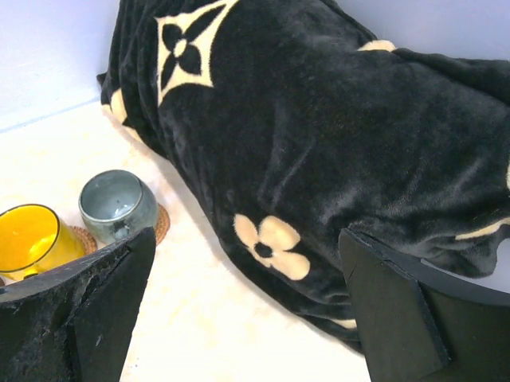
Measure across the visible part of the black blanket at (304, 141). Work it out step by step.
Physical size ≈ 32.8 cm
Endpoints: (255, 282), (349, 17)
Size in pixels = sqrt((349 - 255)^2 + (282 - 17)^2) = 281 px
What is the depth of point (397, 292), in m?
0.093
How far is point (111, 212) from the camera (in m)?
0.462
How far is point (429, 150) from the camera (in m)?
0.246
